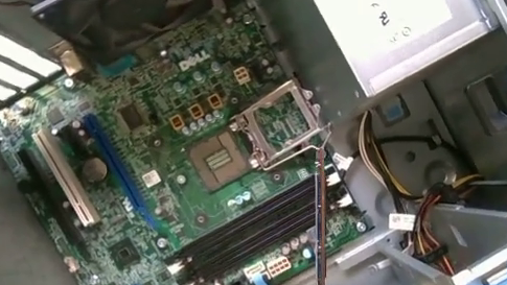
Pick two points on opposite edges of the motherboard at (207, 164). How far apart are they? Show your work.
Actual span ≈ 24.9 cm
Edges: (55, 243), (316, 108)
Span in pixels = √((316 - 55)² + (243 - 108)²) = 294 px
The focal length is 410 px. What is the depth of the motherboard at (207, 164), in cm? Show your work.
Depth = focal length · actual span / span in pixels = 410 · 24.9 / 294 = 34.7 cm
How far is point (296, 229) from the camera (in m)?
0.354
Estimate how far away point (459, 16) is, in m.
0.218
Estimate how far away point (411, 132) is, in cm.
37.2
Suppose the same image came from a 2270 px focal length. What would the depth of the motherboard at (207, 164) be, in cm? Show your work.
Depth = focal length · actual span / span in pixels = 2270 · 24.9 / 294 = 192.3 cm
